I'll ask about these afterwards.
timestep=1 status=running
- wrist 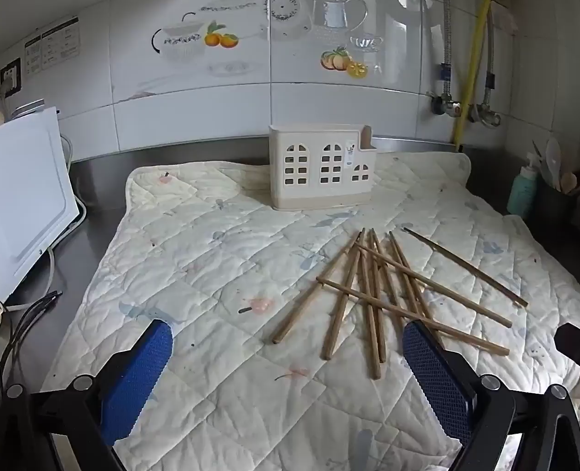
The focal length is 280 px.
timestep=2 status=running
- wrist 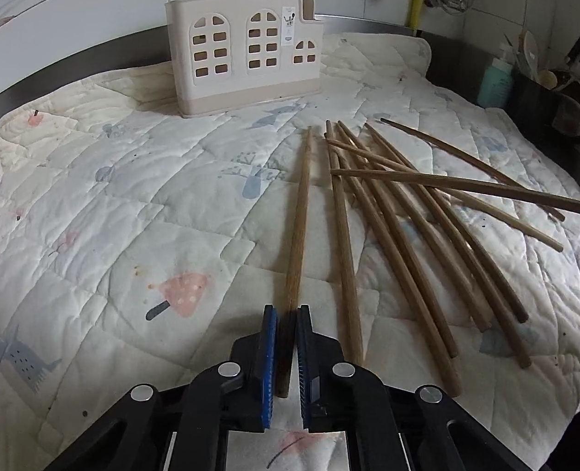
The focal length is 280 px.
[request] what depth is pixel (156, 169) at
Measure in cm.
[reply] 21.6 cm
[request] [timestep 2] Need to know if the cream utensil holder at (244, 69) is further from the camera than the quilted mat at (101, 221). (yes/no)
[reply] yes
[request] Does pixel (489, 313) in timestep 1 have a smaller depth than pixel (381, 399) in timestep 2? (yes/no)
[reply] no
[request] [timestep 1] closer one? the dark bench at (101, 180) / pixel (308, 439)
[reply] pixel (308, 439)
